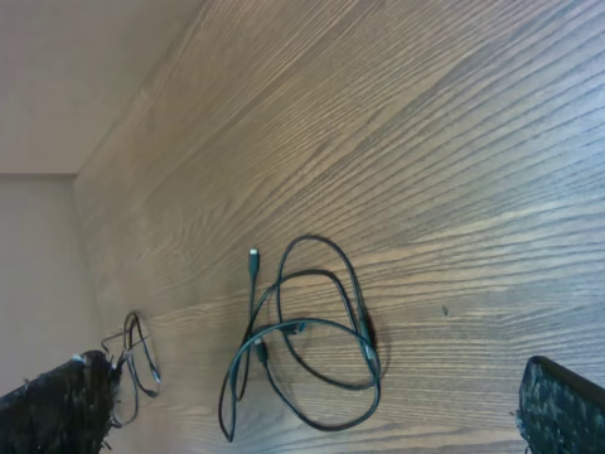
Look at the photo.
Say the depth of the point at (349, 106).
A. 80.0 cm B. 55.5 cm C. 115.3 cm D. 38.5 cm
Answer:
D
What distance is the point at (364, 67) from the camera at?
A. 36.6 cm B. 15.0 cm C. 23.4 cm D. 9.6 cm
Answer:
A
Next: the point at (32, 357) or the point at (206, 128), which is closer to the camera?
A. the point at (32, 357) B. the point at (206, 128)
Answer:
B
For the point at (101, 423) and the point at (409, 116), which is farther from the camera?
A. the point at (101, 423) B. the point at (409, 116)
Answer:
B
